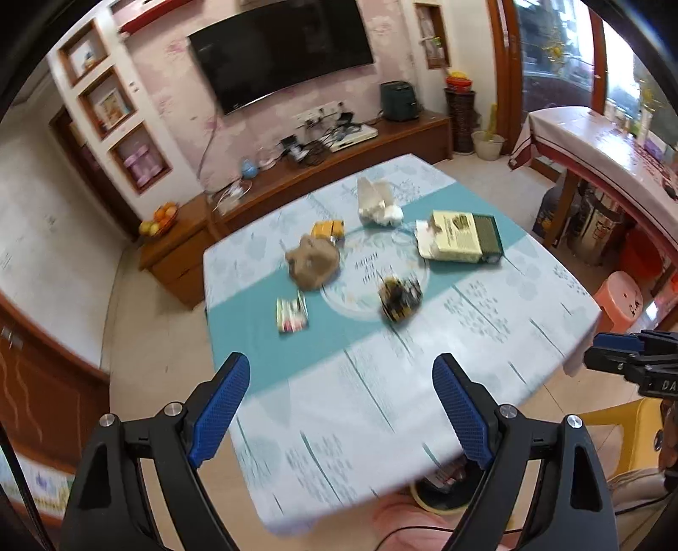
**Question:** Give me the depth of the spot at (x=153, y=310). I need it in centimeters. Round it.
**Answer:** 163

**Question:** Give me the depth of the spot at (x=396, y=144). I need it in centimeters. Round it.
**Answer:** 150

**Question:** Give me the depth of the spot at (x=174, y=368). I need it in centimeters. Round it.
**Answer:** 127

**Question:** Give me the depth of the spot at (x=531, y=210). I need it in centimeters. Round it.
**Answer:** 130

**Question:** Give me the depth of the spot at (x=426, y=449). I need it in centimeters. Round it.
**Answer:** 28

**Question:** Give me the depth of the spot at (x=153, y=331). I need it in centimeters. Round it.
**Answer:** 149

